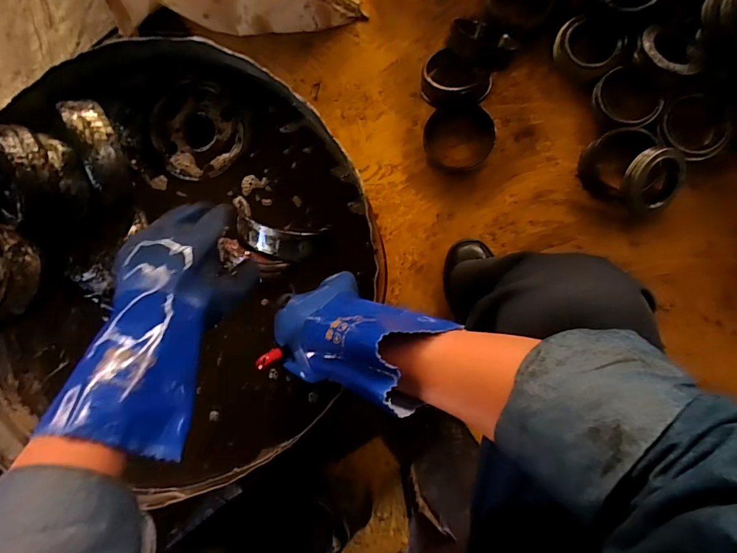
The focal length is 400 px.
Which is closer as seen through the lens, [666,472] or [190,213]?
[666,472]

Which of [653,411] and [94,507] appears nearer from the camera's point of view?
[653,411]

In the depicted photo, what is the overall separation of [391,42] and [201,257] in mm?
626

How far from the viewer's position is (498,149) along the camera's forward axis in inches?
28.66

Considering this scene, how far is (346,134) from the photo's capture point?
77.8 cm

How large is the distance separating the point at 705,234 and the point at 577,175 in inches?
8.29

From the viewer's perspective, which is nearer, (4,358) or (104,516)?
(104,516)

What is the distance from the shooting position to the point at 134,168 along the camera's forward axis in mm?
513

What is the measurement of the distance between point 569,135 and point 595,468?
645 millimetres

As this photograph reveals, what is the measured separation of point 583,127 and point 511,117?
12.2 centimetres

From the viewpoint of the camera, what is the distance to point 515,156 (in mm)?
722

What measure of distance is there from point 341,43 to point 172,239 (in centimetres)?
61.7

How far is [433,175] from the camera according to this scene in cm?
74.6

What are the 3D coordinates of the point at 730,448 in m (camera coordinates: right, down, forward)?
(0.161, 0.076, 0.179)

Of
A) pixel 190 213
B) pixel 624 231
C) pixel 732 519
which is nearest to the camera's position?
pixel 732 519

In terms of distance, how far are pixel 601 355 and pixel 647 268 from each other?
54.7cm

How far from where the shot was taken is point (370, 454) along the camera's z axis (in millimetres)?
720

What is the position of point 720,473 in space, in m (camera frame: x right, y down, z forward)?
(0.153, 0.085, 0.174)

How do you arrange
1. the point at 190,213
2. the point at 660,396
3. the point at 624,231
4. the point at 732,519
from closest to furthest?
the point at 732,519
the point at 660,396
the point at 190,213
the point at 624,231

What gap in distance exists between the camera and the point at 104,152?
1.530 ft

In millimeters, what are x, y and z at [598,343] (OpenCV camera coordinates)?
(142, 42, 248)

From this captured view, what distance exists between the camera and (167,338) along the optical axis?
32.2 cm

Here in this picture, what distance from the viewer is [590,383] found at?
232mm
